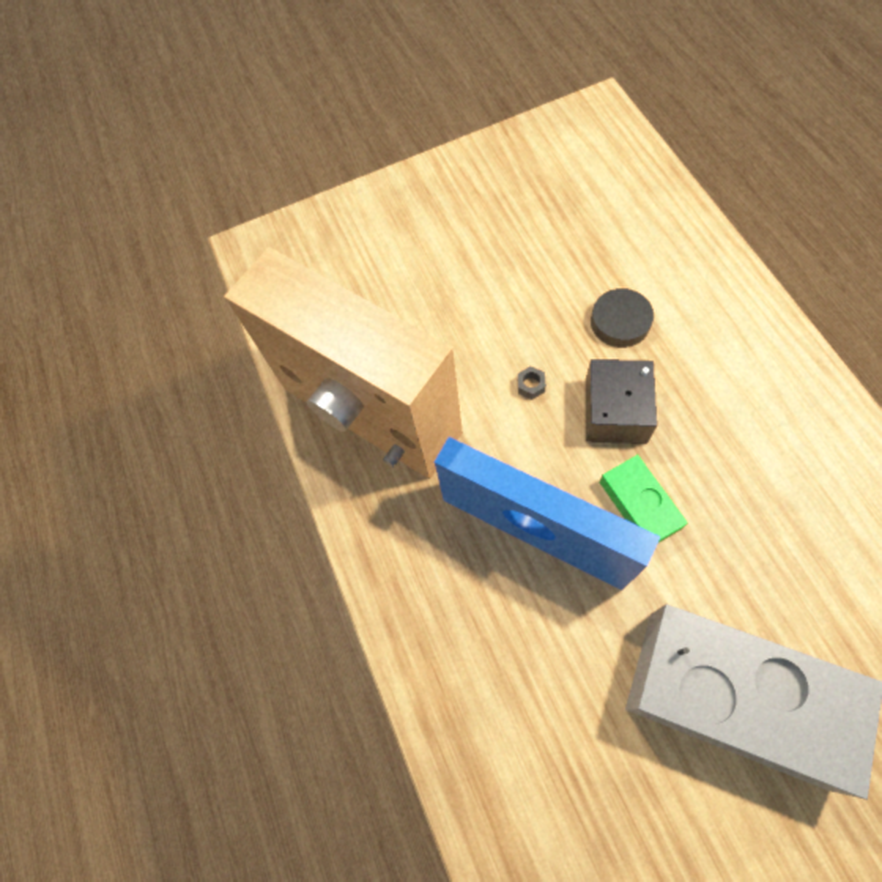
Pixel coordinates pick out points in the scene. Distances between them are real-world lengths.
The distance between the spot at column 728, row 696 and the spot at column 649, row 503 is 159 millimetres.
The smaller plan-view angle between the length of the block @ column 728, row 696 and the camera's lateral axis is 21°.
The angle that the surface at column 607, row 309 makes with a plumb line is 90°.
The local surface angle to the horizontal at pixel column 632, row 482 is 1°.
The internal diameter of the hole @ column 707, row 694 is 39 millimetres.
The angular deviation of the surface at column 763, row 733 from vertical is 90°.
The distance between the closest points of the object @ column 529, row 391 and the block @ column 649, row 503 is 99 millimetres.
